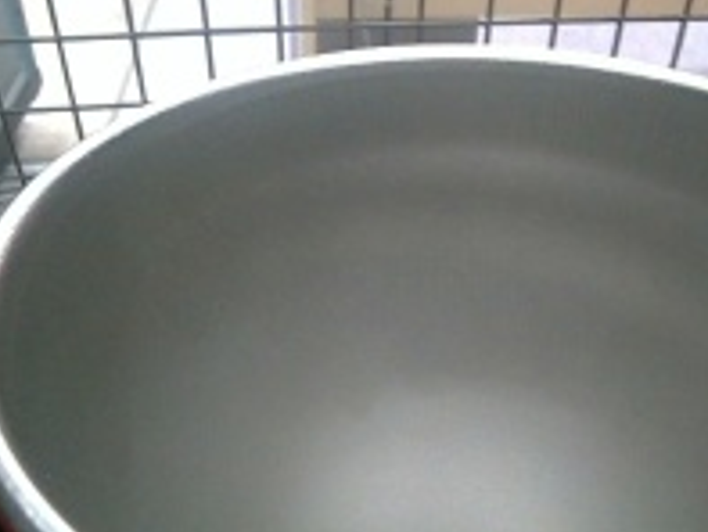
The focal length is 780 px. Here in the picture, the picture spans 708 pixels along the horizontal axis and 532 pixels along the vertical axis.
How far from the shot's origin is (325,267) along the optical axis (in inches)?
5.37

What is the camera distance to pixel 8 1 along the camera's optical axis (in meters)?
1.60

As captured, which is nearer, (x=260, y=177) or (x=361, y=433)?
(x=260, y=177)

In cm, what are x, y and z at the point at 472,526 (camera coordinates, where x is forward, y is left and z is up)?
(15.2, -2.4, -5.2)

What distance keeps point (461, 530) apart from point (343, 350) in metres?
0.04

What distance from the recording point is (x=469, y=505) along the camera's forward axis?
0.15 meters

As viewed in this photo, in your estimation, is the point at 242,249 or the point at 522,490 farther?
the point at 522,490

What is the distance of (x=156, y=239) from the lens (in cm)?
10.2

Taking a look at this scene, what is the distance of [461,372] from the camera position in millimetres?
150

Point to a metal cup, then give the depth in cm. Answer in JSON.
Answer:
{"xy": [519, 393], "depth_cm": 14.8}

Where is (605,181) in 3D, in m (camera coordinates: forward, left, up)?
(0.126, -0.041, 0.014)

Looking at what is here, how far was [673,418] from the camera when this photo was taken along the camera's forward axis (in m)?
0.12

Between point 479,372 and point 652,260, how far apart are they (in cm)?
4.0

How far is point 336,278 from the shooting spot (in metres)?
0.14

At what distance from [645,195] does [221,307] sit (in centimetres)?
6.9

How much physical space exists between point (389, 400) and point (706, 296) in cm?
6.1

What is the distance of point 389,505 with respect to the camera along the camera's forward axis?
152 millimetres
